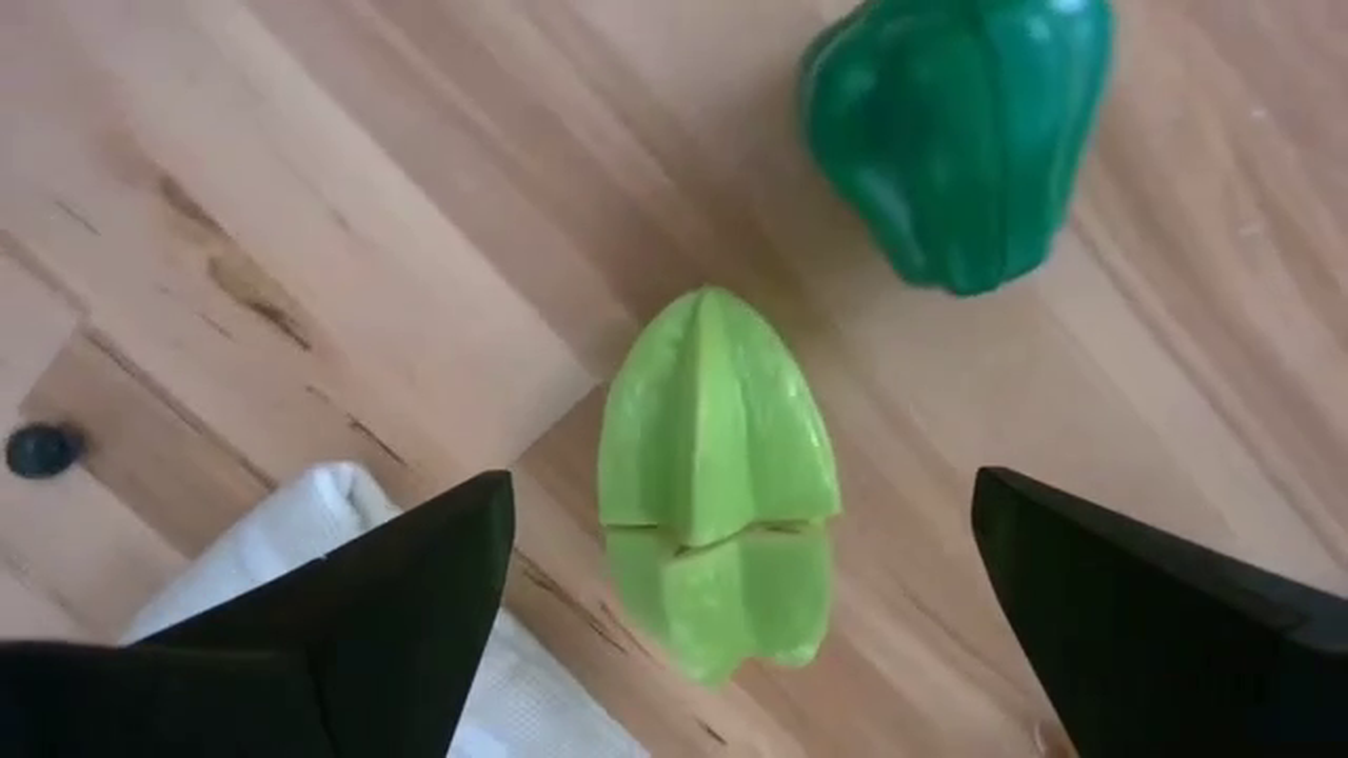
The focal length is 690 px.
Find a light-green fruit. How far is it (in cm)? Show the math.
Pixel: (717, 485)
Edge pixels: (719, 289), (719, 683)
Span in the image = 683 − 289 = 394 px
Physical span ≈ 7.8 cm
Distance = focal length × physical span ÷ span in the image = 690 × 7.8 ÷ 394 = 13.7 cm
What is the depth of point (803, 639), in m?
0.134
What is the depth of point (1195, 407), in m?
0.154
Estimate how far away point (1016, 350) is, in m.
0.154
